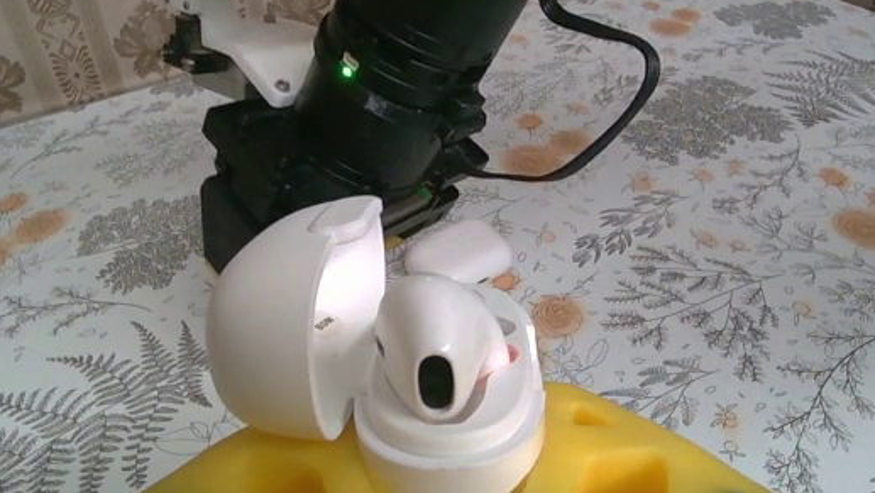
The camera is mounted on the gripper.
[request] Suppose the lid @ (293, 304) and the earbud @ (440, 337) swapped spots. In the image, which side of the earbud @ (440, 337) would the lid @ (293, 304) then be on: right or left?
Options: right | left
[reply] right
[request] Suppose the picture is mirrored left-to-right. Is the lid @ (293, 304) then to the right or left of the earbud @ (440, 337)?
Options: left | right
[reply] right
